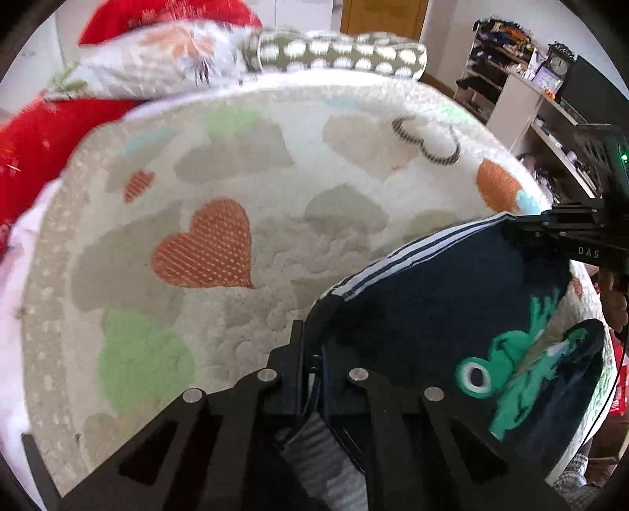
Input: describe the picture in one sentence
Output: A black gripper is holding a navy garment with a green animal design over a bed with a heart-patterned quilt and pillows, with cluttered shelves in the background.
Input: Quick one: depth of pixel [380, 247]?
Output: 189 millimeters
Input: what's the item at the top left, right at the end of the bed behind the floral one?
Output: It's a red pillow.
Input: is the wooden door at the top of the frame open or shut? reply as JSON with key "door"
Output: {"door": "shut"}
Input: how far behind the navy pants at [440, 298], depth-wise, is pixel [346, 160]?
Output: 78 millimeters
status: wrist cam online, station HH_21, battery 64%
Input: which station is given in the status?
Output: Station HH_21
